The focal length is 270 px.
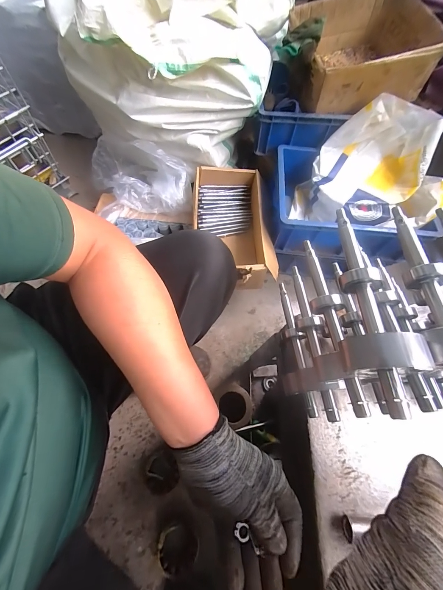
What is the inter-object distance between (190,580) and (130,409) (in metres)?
0.34

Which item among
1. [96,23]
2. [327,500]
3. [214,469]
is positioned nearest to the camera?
[214,469]

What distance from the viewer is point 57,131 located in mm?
1057

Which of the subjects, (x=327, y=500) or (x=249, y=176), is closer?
(x=327, y=500)

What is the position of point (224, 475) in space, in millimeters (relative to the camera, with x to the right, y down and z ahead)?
(2, 163, 284)

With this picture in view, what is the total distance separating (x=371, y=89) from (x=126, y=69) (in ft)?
2.01

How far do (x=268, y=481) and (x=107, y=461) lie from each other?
0.56 metres

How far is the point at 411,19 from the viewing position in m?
0.60

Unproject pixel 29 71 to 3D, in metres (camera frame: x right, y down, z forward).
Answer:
(-0.690, -0.809, 0.813)

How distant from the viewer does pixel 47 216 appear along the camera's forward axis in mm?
236

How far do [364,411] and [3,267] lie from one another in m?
0.32

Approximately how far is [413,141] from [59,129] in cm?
131.9

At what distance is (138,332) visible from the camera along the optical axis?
30.0 cm

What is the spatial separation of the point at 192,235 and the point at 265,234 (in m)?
0.39

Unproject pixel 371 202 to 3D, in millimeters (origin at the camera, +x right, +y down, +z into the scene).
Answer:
(393, -254, 694)

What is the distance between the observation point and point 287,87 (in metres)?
0.71

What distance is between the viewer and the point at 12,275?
243mm

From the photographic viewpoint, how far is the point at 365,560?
193 mm

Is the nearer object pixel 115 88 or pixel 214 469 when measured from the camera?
pixel 214 469

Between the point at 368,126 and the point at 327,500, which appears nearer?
the point at 327,500

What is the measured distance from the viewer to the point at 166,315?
0.32 meters

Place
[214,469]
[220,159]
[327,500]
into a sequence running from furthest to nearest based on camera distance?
[220,159] → [327,500] → [214,469]

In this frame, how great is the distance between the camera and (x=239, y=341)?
82.5cm
